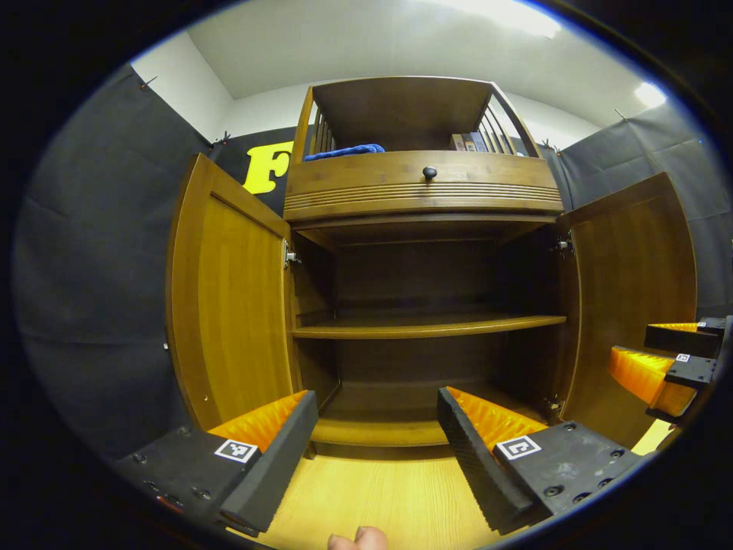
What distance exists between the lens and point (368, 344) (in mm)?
780

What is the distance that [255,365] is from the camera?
0.289 m

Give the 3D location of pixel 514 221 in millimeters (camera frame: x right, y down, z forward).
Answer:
(297, -123, 418)

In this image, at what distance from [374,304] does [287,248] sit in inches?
16.88

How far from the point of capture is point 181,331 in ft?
0.510

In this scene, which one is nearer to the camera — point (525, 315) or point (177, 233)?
point (177, 233)

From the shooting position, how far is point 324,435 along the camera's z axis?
425 mm

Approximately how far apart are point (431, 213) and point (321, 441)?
58.4cm

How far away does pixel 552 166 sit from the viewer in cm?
88.8

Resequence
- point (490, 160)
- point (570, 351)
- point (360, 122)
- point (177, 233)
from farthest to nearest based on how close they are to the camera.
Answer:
point (360, 122)
point (490, 160)
point (570, 351)
point (177, 233)

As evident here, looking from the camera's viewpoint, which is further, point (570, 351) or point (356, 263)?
point (356, 263)

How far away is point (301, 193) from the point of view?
453mm

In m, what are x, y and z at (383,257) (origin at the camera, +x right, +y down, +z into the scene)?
(0.057, -0.065, 0.806)

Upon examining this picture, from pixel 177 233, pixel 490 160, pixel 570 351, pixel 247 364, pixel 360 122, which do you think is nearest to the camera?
pixel 177 233

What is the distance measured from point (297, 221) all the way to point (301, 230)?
27mm

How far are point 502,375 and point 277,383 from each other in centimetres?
70.2

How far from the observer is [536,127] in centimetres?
97.0

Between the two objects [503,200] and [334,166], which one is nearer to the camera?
[503,200]

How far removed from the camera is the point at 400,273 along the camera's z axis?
2.617 ft

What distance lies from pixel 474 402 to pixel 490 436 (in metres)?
0.037

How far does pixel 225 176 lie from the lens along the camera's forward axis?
0.728ft

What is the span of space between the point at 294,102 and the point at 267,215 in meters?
1.415

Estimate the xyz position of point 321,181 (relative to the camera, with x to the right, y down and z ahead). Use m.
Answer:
(-0.092, -0.213, 0.452)
